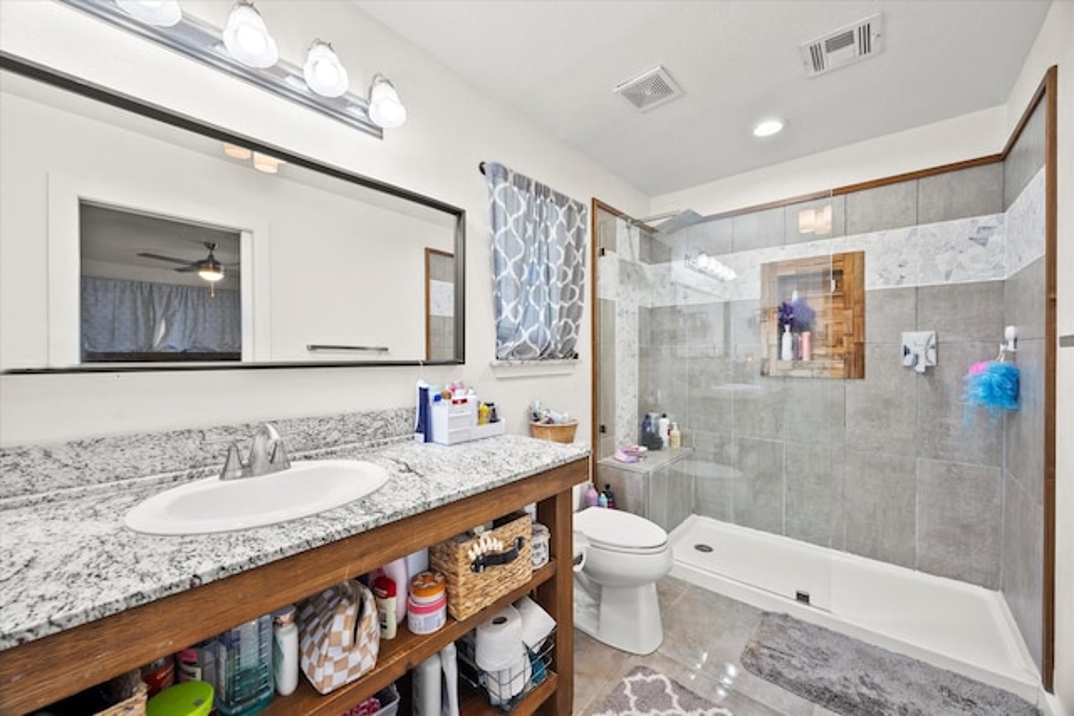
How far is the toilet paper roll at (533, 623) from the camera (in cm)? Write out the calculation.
Endpoints: (516, 602), (551, 636)
Actual size ≈ 15.4 cm
Size in pixels = sqrt((551 - 516)^2 + (636 - 602)^2) = 49 px
Focal length ≈ 420 px
Depth = focal length * actual size / size in pixels = 420 * 15.4 / 49 = 132.0 cm
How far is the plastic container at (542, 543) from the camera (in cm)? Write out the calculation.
Endpoints: (540, 523), (539, 569)
Actual size ≈ 14.8 cm
Size in pixels = sqrt((540 - 539)^2 + (569 - 523)^2) = 46 px
Depth = focal length * actual size / size in pixels = 420 * 14.8 / 46 = 135.1 cm
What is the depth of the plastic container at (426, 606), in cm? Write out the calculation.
Endpoints: (427, 570), (426, 634)
Actual size ≈ 16.1 cm
Size in pixels = sqrt((427 - 426)^2 + (634 - 570)^2) = 64 px
Depth = focal length * actual size / size in pixels = 420 * 16.1 / 64 = 105.7 cm
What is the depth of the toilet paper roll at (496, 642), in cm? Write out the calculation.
Endpoints: (504, 608), (504, 669)
Actual size ≈ 17.7 cm
Size in pixels = 669 - 608 = 61 px
Depth = focal length * actual size / size in pixels = 420 * 17.7 / 61 = 121.9 cm
